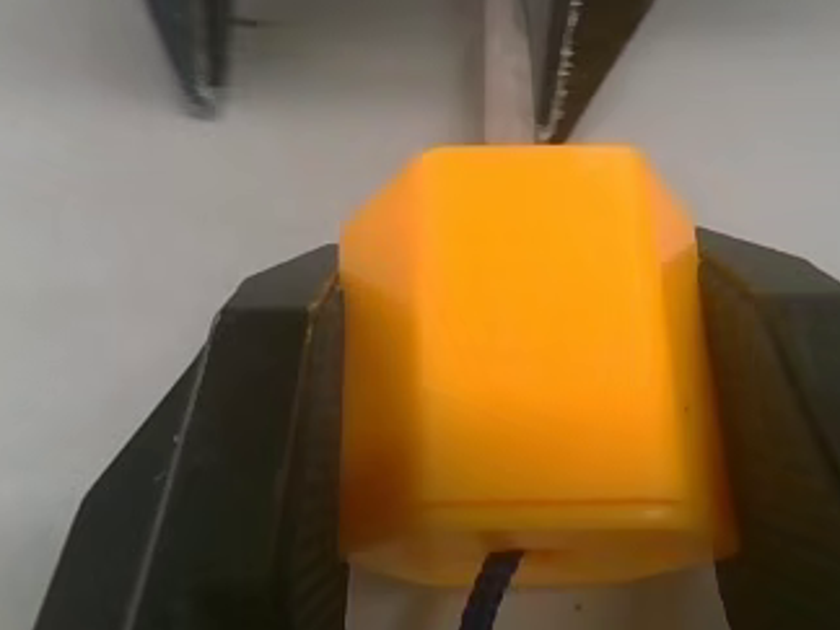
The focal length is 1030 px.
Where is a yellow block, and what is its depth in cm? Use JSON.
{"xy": [530, 410], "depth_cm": 7.3}
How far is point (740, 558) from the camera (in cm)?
7.5
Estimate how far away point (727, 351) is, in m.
0.079
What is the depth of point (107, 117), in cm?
10.9
